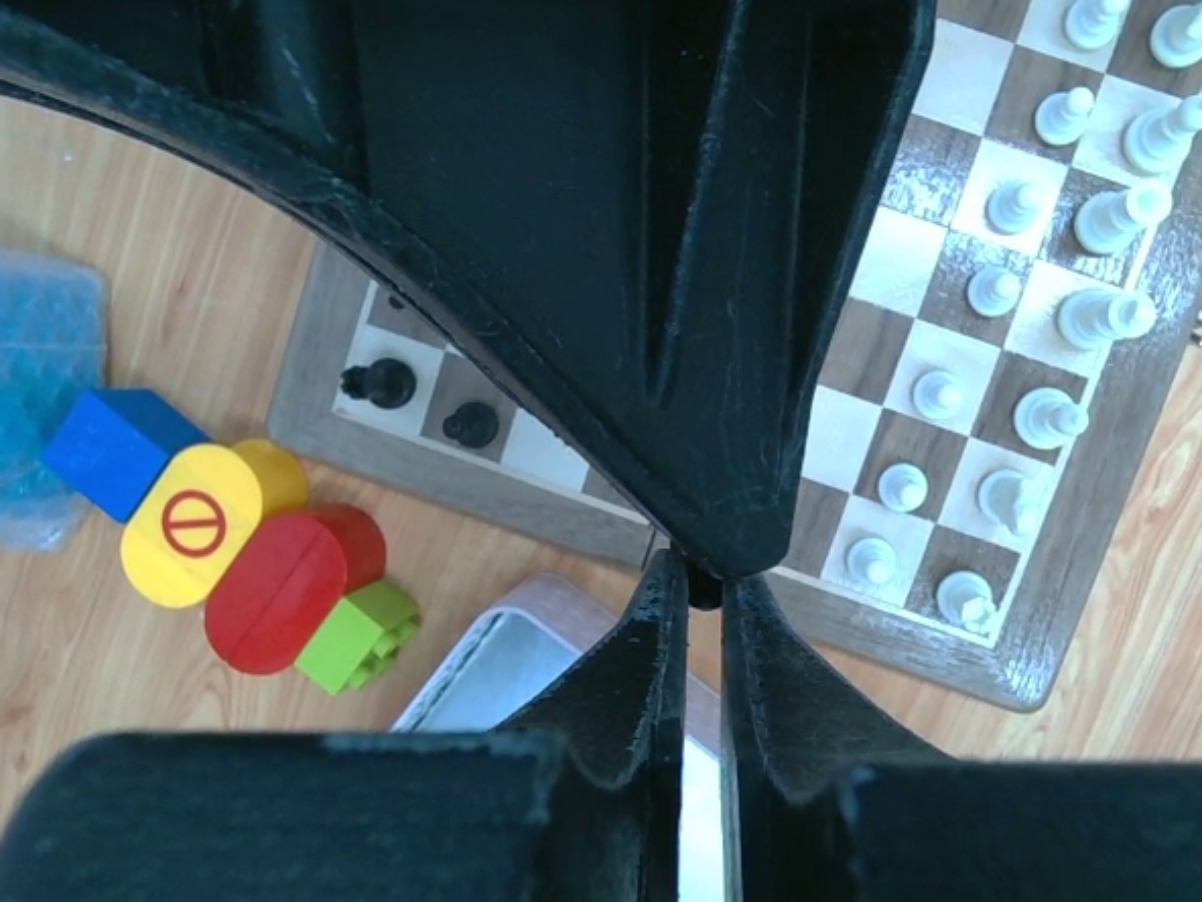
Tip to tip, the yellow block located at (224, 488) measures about 6.8 cm.
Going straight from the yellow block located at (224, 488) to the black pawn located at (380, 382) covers 7.1 cm.
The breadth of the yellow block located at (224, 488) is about 3.8 cm.
